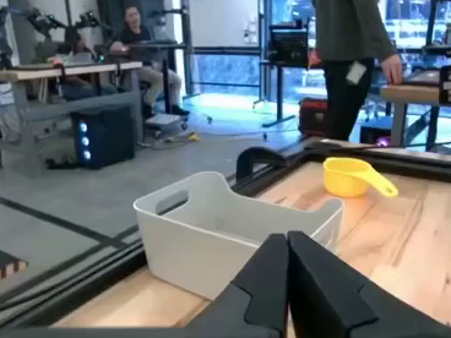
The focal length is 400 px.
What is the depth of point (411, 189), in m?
0.670
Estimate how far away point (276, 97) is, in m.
4.879
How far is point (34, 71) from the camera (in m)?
2.967
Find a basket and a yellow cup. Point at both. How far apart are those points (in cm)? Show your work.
Basket: pixel (204, 236), depth ≈ 36.1 cm
Yellow cup: pixel (351, 175), depth ≈ 62.3 cm
Difference across the image ≈ 21.0 cm
Depth difference = 62.3 - 36.1 = 26.2 cm
Straight-line distance = √(difference across the image² + depth difference²) = √(21.0² + 26.2²) = 33.6 cm
